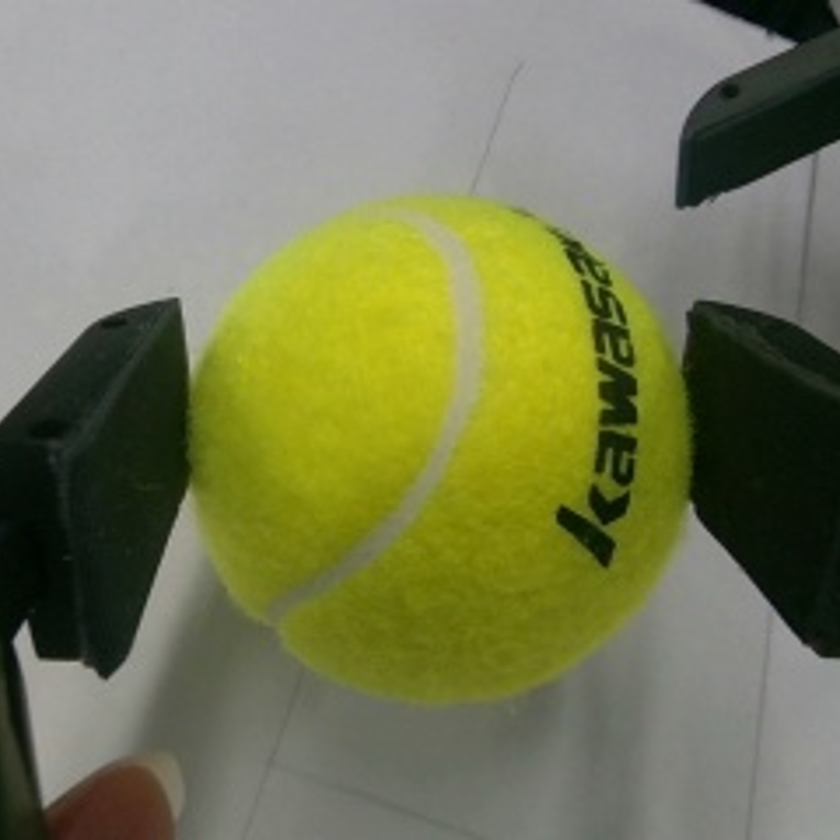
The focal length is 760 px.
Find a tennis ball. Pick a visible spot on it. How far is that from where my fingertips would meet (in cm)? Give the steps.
Where the fingertips would meet: at (418, 387), depth ≈ 10.8 cm
Tennis ball: at (439, 425), depth ≈ 6.7 cm
Forward = object depth − fingertip depth = 6.7 − 10.8 = -4.1 cm
Right of the fingertips ≈ 0.0 cm
Down from the fingertips ≈ 0.5 cm
Distance = √(forward² + right² + down²) = √((-4.1)² + 0.0² + 0.5²) = 4.1 cm
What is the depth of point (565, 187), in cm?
20.1
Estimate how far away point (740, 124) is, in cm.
13.2
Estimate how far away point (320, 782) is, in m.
0.132
